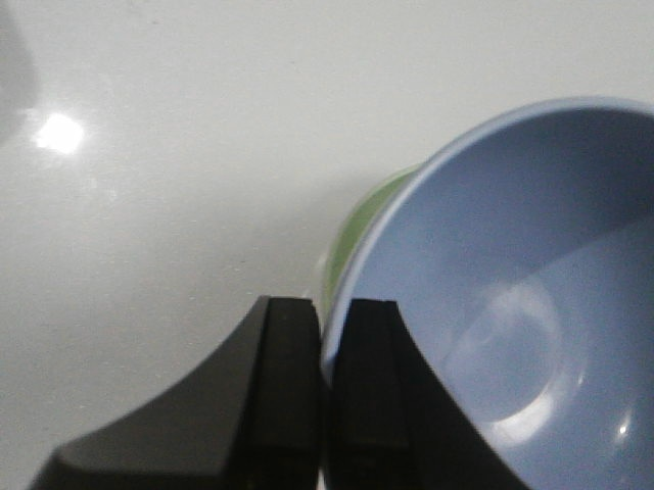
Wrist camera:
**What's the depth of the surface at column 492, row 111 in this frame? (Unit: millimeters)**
321 millimeters

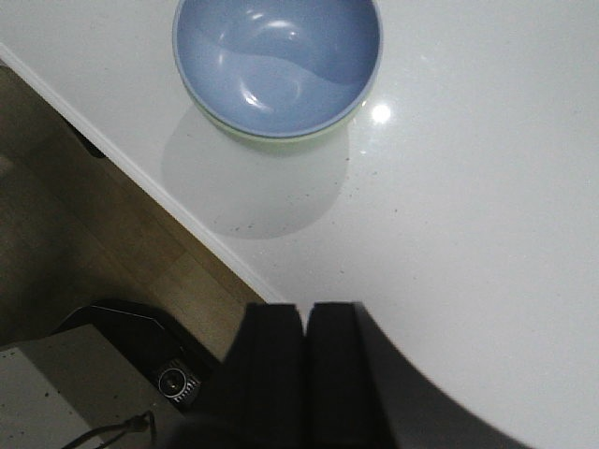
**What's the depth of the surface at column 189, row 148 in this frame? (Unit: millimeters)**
352 millimeters

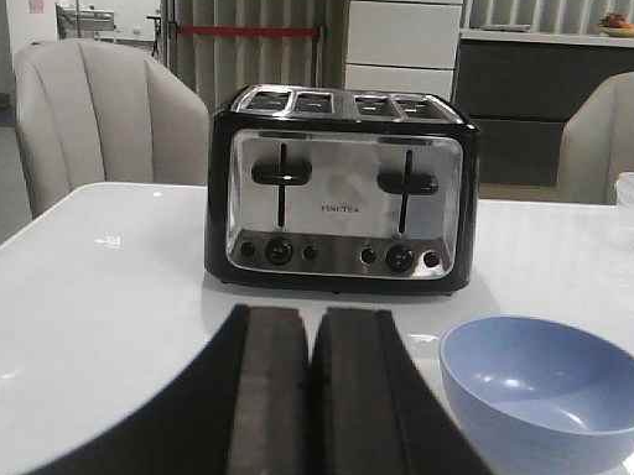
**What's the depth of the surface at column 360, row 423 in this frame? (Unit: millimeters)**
83 millimeters

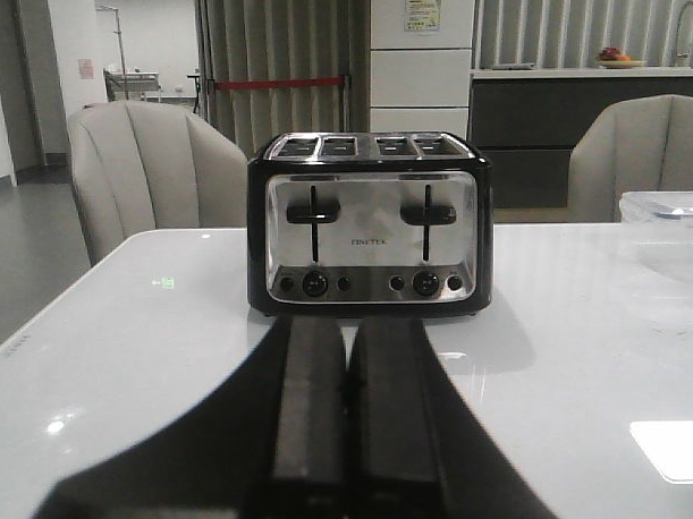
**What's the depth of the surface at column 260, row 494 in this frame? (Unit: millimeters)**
69 millimeters

